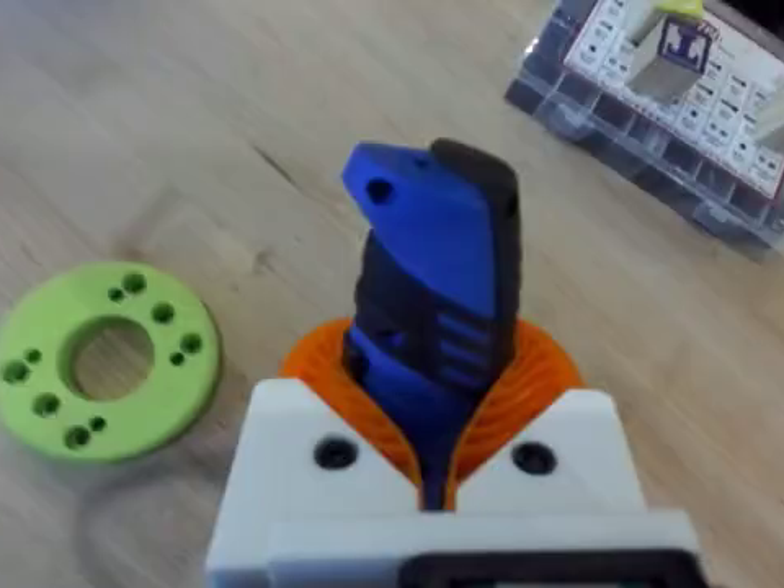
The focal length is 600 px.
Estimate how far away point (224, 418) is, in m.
0.279
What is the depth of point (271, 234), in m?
0.304
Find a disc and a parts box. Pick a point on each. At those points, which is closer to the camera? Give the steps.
Disc: at (105, 360), depth ≈ 27.0 cm
Parts box: at (696, 106), depth ≈ 32.9 cm
Depths: 27.0 < 32.9
Closer: disc
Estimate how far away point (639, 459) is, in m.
0.318
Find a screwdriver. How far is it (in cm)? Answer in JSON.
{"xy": [433, 311], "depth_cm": 15.7}
